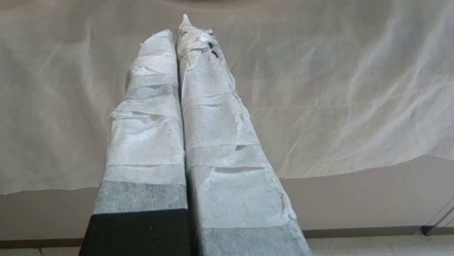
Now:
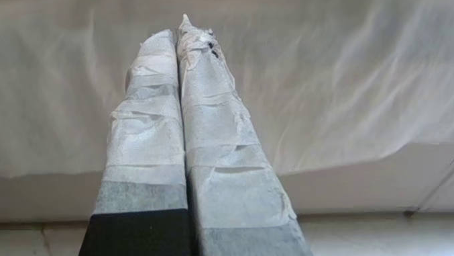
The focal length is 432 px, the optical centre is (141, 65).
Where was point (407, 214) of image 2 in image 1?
[424, 230]
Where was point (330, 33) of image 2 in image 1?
[347, 44]
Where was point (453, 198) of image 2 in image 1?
out of view
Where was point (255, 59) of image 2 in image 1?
[265, 72]
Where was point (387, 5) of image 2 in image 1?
[408, 13]
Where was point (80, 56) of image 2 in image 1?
[75, 71]
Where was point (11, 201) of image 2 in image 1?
[6, 220]
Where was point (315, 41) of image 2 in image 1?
[330, 53]
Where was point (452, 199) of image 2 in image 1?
out of view
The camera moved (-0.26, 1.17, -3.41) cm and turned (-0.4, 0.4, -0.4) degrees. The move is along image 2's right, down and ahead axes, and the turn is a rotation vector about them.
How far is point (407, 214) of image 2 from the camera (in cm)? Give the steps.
Same point in image 1: (424, 230)
Lens distortion: small
With the camera's turn undone = (424, 230) rotated by (0.4, -0.4, 0.4) degrees = (418, 228)
Shift in y = 228 − 214 = 14 px
Pixels from centre = 228 − 65 = 163 px
Depth = (focal length × move down − pixels from centre × move ahead) / shift = (432 × 1.17 − 163 × (-3.41)) / 14 = (505.44 − (-555.83)) / 14 = 1061.27 / 14 = 75.8 cm
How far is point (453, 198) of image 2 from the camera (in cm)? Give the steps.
Same point in image 1: out of view, so can't triangulate
Estimated depth ≈ 71.9 cm
